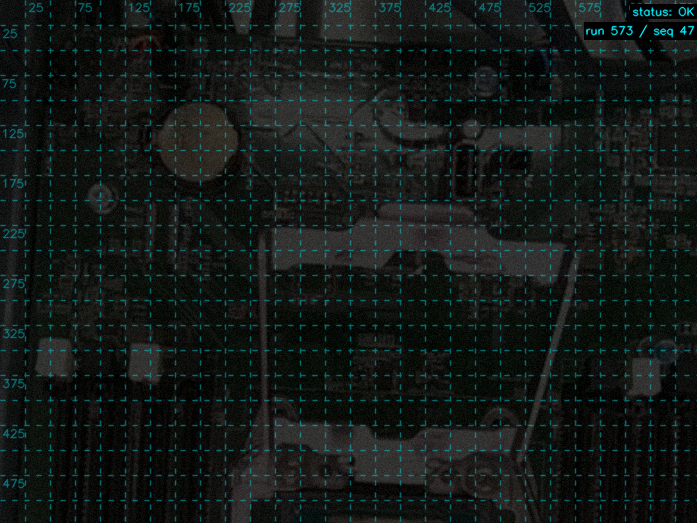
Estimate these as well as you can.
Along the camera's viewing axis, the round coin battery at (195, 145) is 0.176 metres out.
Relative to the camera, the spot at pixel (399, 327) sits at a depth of 0.178 metres.
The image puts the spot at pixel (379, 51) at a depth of 0.187 metres.
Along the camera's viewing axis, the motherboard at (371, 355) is 0.177 metres out.
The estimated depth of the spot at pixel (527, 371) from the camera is 0.178 metres.
